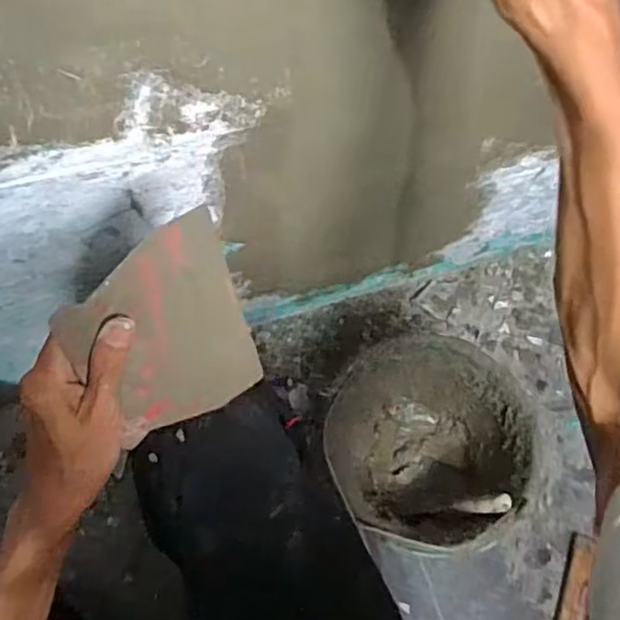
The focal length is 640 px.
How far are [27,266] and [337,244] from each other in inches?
15.76

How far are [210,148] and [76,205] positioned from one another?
0.474ft

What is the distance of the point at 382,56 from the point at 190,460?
39.9cm

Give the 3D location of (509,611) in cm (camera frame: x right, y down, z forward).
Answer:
(27.1, 40.9, 87.3)

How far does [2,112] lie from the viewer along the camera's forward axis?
0.506 metres

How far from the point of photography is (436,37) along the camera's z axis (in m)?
0.590

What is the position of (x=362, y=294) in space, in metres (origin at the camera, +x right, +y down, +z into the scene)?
(0.085, -0.024, 1.033)

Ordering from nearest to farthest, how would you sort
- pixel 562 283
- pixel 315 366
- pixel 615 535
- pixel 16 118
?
pixel 615 535 < pixel 562 283 < pixel 16 118 < pixel 315 366

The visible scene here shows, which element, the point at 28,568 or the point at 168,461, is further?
the point at 168,461

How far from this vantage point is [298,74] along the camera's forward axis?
1.881ft

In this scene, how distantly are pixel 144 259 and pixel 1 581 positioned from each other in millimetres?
233

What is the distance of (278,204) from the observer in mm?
758

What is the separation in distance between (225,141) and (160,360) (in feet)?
0.791

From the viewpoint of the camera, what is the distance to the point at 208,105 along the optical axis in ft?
1.879

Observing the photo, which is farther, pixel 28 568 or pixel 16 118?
pixel 16 118

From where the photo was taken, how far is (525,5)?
34.0 centimetres

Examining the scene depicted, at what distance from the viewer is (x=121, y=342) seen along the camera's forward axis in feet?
1.449

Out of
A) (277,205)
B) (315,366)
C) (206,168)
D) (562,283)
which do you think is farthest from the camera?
(315,366)

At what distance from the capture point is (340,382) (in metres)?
0.813

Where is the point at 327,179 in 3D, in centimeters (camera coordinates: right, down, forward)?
(2.1, -15.2, 74.6)

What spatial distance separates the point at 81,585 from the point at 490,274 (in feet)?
2.569

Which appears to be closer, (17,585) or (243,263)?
(17,585)

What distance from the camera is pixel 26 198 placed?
1.970ft
